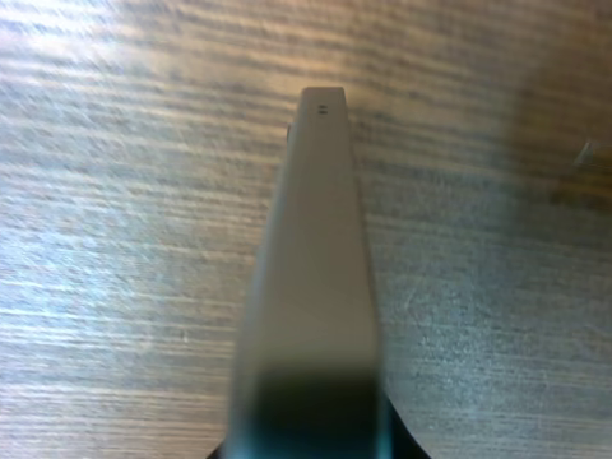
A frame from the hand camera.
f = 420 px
the surface at (x=12, y=33) camera distance: 86 millimeters
farthest of the surface at (x=209, y=305) and the surface at (x=402, y=86): The surface at (x=209, y=305)
camera distance the surface at (x=500, y=290) minus the surface at (x=174, y=55): 28 millimeters
the surface at (x=260, y=165) distance from the surface at (x=209, y=305): 42 millimeters
depth to the surface at (x=260, y=165): 99 millimeters
lens-to-surface at (x=35, y=88) distance: 90 millimeters
distance between the surface at (x=35, y=88) and the surface at (x=402, y=86): 79 millimeters
